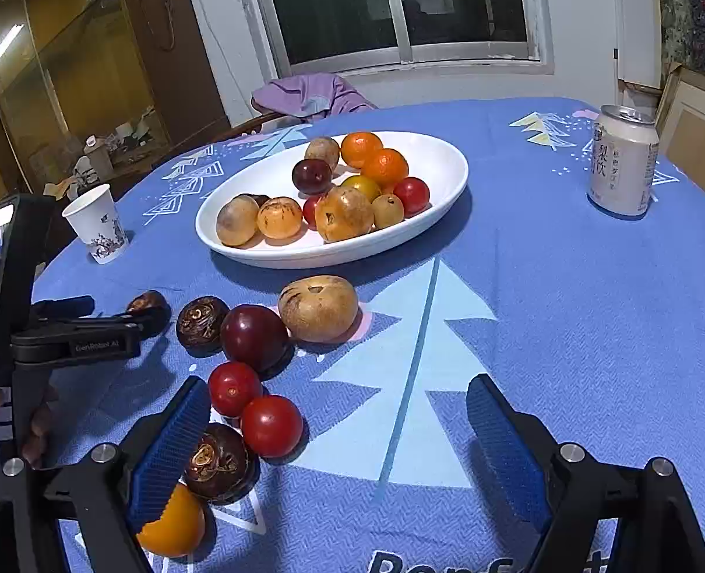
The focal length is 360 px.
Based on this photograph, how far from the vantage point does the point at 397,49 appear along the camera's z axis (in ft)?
4.07

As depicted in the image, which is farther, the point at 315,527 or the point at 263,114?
the point at 263,114

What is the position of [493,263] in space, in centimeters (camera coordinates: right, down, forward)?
(10.1, -1.6, 24.3)

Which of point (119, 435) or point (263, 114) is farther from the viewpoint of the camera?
point (263, 114)

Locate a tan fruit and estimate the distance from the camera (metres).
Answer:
[318, 307], 0.197 metres

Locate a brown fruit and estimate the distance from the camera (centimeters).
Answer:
[218,462], 14.4 centimeters

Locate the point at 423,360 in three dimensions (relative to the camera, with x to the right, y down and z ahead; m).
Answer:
(0.040, 0.041, 0.194)

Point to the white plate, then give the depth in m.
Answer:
(325, 257), 0.237 m

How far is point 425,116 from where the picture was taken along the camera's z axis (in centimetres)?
51.4

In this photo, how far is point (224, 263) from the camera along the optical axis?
12.18 inches

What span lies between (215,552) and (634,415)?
21.6cm

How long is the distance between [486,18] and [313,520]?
63.04 inches

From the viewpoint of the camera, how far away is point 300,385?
197 millimetres

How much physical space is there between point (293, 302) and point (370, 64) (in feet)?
4.77

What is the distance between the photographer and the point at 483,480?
135 mm

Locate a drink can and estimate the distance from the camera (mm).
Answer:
[620,161], 224 mm

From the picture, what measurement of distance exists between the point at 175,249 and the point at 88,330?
0.20 meters

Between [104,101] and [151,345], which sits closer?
[151,345]

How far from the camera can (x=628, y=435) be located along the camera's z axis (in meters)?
0.13

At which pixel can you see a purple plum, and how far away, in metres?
(254,336), 0.191 metres

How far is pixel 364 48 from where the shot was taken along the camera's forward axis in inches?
50.35

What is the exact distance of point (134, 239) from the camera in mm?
408
